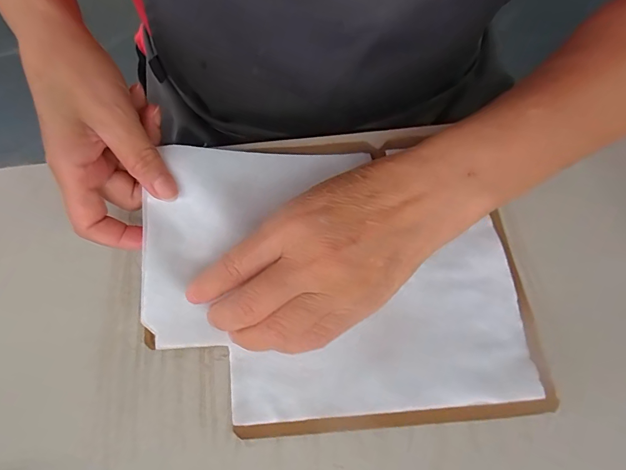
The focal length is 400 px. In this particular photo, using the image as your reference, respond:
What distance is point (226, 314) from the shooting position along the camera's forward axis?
0.690 ft

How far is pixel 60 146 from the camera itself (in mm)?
211

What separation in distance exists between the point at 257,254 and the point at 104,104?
124mm

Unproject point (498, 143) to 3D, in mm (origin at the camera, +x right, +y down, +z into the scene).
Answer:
(92, -47, 216)

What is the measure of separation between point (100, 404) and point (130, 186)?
13.8 centimetres

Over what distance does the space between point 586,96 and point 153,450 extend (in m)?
0.31

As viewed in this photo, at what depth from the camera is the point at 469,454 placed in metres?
0.25

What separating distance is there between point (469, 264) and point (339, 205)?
118 millimetres

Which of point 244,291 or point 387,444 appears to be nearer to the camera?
point 244,291

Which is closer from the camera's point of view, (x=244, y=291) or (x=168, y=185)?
(x=244, y=291)

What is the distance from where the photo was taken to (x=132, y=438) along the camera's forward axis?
226 mm

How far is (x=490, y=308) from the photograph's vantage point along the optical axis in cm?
27.1

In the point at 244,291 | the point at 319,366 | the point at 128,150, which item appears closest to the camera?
the point at 244,291

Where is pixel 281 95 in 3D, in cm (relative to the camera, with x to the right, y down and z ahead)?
(-2.6, -10.8, 30.5)

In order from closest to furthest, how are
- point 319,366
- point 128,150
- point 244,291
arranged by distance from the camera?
point 244,291 → point 128,150 → point 319,366

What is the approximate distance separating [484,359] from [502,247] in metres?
0.07

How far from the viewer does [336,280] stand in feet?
0.68

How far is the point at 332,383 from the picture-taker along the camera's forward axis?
0.25m

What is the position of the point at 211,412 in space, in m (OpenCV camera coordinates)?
(-0.062, 0.107, 0.236)

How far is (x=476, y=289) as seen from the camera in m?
0.27

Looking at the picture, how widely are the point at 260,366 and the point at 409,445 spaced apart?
0.316 ft

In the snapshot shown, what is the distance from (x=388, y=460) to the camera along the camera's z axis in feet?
0.78

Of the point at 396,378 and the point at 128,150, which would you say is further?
the point at 396,378
